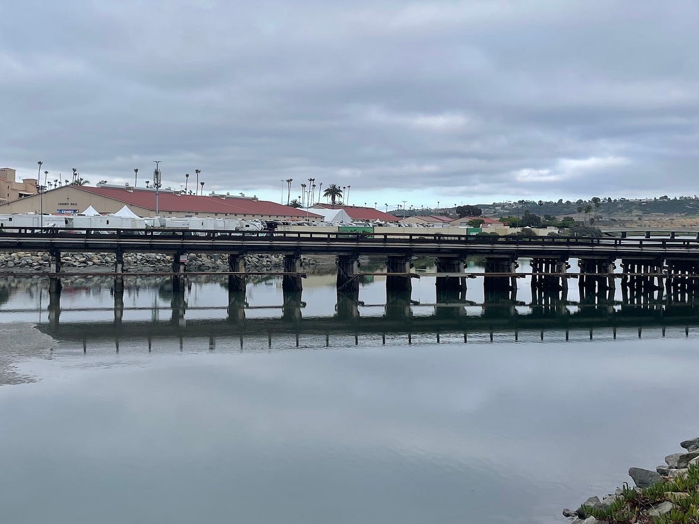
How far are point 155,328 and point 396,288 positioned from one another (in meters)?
19.1

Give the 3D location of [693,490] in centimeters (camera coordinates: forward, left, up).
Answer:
(979, -497, -330)

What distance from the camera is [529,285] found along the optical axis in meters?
56.2

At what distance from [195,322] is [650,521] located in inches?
1063

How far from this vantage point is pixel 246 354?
25.8 meters

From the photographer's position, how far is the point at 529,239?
45.6m

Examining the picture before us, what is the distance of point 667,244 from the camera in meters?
49.8

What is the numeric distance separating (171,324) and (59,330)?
15.8 feet

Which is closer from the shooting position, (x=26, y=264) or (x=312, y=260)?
(x=26, y=264)

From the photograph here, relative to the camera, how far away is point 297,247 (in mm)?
41686

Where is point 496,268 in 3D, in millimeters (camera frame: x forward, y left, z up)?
(47350, -10121, -440)

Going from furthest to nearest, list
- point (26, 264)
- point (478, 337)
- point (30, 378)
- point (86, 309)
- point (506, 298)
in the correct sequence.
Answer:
point (26, 264), point (506, 298), point (86, 309), point (478, 337), point (30, 378)

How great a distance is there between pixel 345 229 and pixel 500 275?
123 ft

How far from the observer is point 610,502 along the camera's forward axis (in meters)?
10.8

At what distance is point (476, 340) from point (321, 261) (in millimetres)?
49282

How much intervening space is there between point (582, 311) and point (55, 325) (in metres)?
27.7

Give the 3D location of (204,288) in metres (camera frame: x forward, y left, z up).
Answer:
(50.80, 10.46, -1.95)

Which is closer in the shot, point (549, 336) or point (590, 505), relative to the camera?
point (590, 505)

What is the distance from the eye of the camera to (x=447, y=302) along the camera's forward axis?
142ft

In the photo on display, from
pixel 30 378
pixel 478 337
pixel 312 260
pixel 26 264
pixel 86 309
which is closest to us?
pixel 30 378

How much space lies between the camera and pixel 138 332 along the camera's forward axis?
30.4 m

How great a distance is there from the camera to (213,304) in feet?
135

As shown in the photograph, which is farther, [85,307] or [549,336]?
[85,307]
